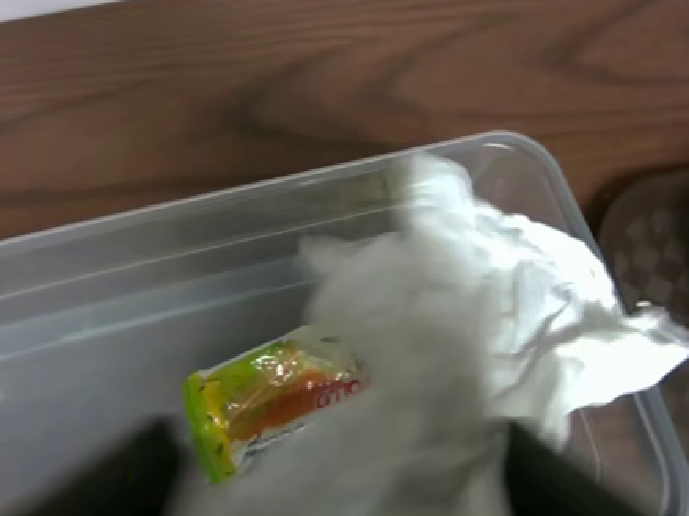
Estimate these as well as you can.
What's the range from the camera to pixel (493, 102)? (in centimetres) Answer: Roughly 30.0 cm.
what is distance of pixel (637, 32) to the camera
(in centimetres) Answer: 31.7 cm, roughly.
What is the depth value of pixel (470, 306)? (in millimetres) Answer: It's roughly 136 mm from the lens.
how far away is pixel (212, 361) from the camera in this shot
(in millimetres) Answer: 249 mm, roughly.
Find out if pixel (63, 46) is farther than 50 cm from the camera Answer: No.
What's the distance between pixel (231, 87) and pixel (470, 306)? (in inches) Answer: Roughly 8.8 in in a straight line.
